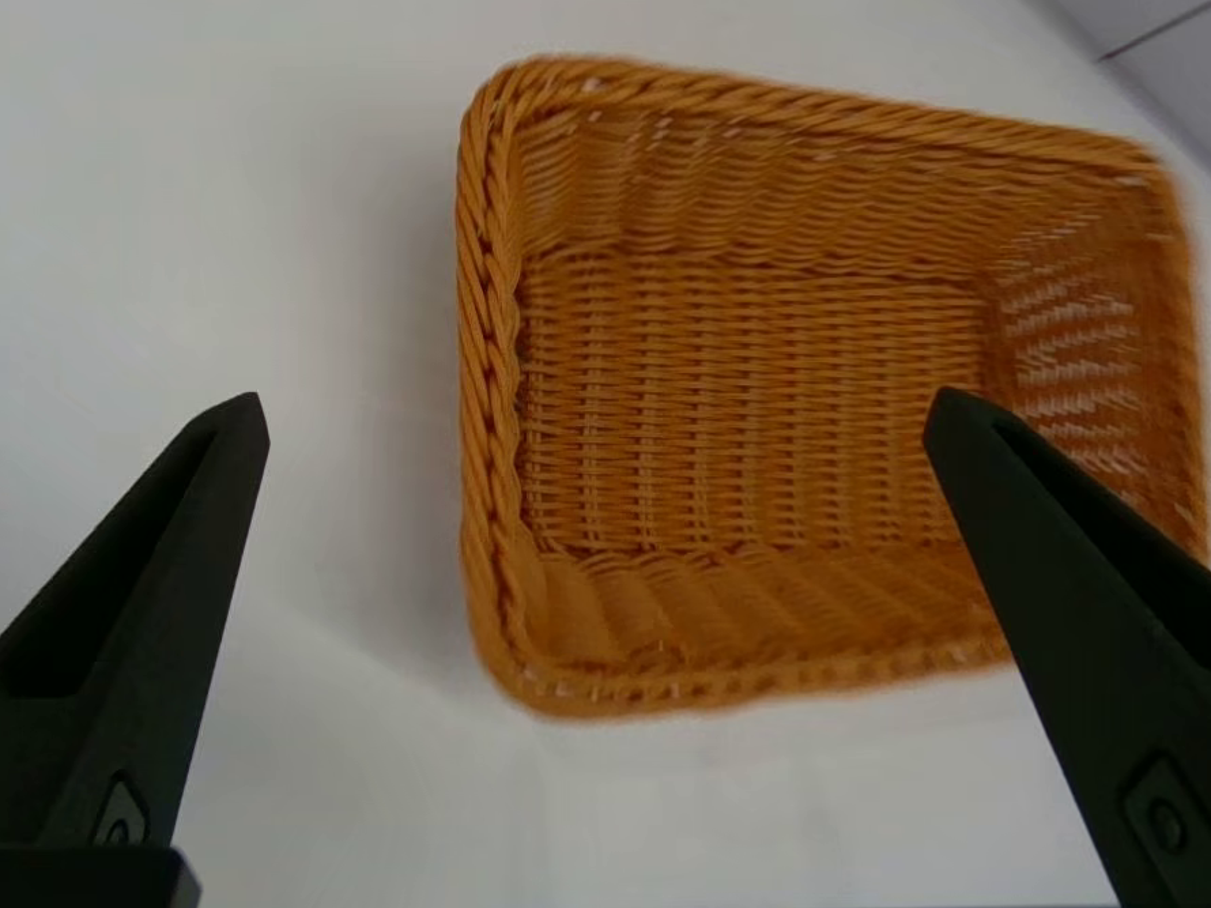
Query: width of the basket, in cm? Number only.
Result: 21.2
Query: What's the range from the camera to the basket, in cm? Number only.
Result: 38.5
